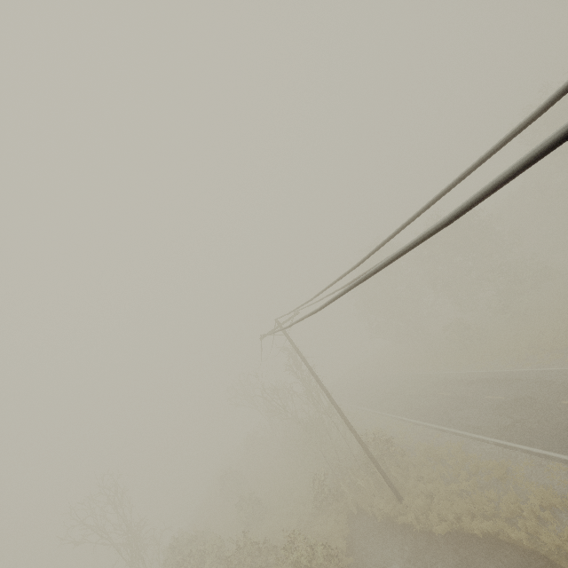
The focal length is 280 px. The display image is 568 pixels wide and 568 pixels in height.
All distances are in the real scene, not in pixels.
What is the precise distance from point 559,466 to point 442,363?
67.2 ft

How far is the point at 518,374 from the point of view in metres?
20.4

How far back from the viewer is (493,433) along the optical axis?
1623cm

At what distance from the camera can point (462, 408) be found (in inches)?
801

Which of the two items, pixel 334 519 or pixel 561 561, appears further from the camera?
pixel 334 519

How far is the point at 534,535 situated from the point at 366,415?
20624mm

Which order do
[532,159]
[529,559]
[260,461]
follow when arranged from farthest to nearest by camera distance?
[260,461] → [529,559] → [532,159]

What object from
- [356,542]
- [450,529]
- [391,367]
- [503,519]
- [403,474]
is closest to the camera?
[503,519]

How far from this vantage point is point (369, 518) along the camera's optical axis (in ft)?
53.9

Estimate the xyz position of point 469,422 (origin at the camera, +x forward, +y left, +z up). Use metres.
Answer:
(18.50, -12.11, -8.99)

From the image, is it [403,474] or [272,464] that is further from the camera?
[272,464]

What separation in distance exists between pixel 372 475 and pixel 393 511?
3.86 meters

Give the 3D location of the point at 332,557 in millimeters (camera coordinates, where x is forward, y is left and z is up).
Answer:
(13406, -2283, -12924)

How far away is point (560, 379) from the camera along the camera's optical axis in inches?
673

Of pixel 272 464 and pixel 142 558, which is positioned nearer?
pixel 142 558

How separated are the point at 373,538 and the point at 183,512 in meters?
34.2

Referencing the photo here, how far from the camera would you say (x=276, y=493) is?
86.4 feet

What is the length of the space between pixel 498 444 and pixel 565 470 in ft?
11.9
